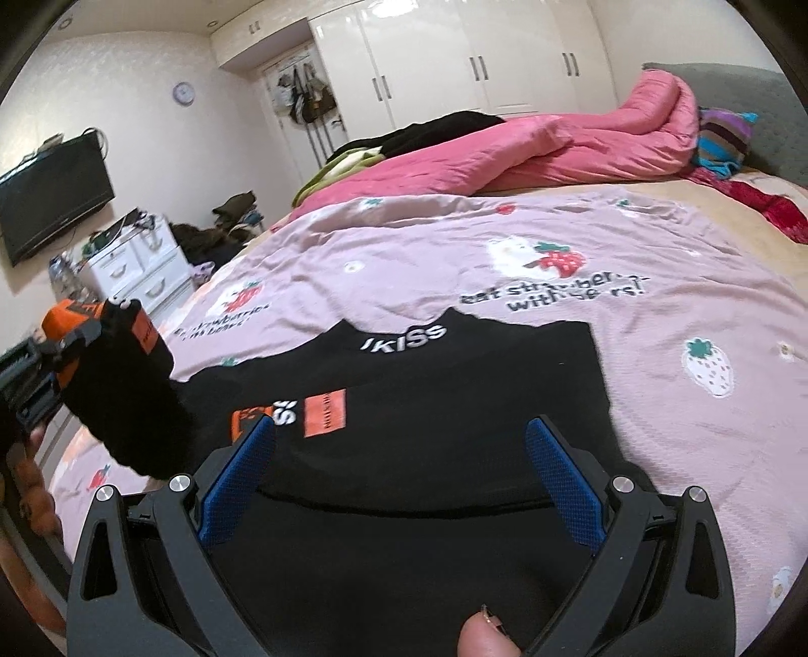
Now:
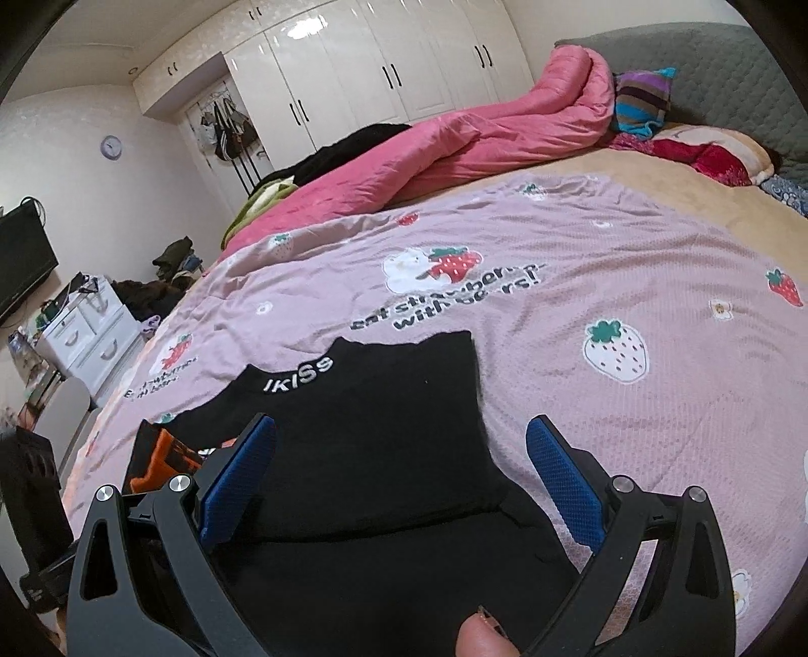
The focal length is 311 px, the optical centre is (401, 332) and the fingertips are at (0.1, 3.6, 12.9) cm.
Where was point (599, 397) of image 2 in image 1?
[696, 404]
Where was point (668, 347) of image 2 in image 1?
[747, 373]
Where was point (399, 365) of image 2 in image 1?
[522, 344]
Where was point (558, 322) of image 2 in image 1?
[662, 332]
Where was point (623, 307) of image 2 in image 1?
[713, 330]
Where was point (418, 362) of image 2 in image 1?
[539, 345]
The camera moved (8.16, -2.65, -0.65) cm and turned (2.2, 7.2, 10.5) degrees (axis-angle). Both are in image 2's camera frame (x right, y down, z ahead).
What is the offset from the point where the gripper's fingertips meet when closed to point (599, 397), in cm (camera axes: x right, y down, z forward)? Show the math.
Match in image 1: (696, 404)
Lens distortion: too large to triangulate
Depth ≈ 19.8 cm
Right of the camera ≈ 15.0 cm
Down from the camera ≈ 5.0 cm
Offset = (right, down, depth) − fingertips = (15.0, 5.0, 19.8) − (0.1, 3.6, 12.9) = (14.9, 1.4, 6.9) cm
Would the fingertips close on that exact spot? no
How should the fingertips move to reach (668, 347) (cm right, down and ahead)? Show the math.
Match in image 1: (747, 373)
Lens distortion: too large to triangulate
Depth ≈ 19.5 cm
Right of the camera ≈ 23.2 cm
Down from the camera ≈ 1.4 cm
Offset = (right, down, depth) − fingertips = (23.2, 1.4, 19.5) − (0.1, 3.6, 12.9) = (23.1, -2.2, 6.6) cm
Would the fingertips close on that exact spot? no
